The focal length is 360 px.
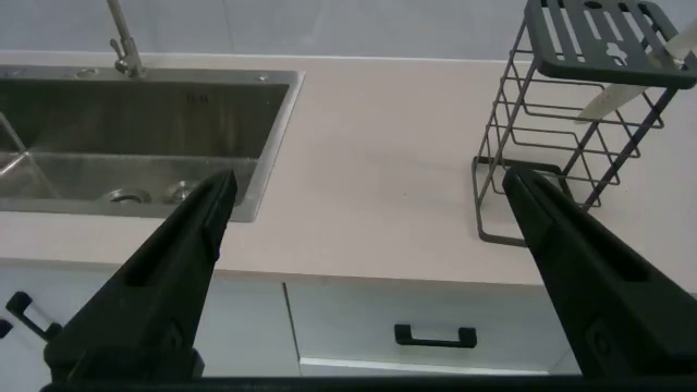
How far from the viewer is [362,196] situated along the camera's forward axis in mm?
430

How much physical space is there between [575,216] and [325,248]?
288mm

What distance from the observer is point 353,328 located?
0.442 meters

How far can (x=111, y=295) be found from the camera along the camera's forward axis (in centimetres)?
7.5

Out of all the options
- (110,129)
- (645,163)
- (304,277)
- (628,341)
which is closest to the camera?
(628,341)

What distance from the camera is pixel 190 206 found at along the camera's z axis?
10.5cm

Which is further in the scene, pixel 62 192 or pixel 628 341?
pixel 62 192

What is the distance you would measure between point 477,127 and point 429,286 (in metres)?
0.322

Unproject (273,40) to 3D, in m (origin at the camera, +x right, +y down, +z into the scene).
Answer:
(-0.154, -0.342, 0.759)

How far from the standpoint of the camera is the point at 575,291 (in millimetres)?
89

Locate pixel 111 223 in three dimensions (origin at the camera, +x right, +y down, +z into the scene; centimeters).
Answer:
(-26.1, 2.7, 39.4)

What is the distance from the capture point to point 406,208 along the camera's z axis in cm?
41.6

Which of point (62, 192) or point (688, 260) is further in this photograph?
point (62, 192)

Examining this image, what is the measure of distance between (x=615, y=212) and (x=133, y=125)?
0.833 m

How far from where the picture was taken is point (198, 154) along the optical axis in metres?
0.746

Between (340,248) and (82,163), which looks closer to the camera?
(340,248)

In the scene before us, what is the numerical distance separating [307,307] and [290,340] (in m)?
0.094

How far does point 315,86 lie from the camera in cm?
66.1

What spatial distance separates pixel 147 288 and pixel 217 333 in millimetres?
449

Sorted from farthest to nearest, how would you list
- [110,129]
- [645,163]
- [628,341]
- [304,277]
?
[110,129]
[645,163]
[304,277]
[628,341]

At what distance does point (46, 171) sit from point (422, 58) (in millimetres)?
815

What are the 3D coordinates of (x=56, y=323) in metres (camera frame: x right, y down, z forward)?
(-0.401, 0.172, 0.488)

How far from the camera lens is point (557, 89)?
0.668m
